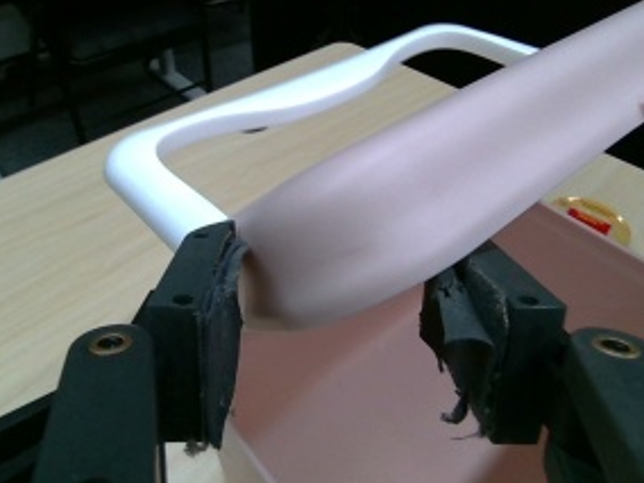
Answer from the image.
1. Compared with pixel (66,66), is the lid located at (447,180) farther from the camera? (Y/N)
N
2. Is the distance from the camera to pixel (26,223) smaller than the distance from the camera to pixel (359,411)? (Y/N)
N
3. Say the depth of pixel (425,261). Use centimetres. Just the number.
8.7
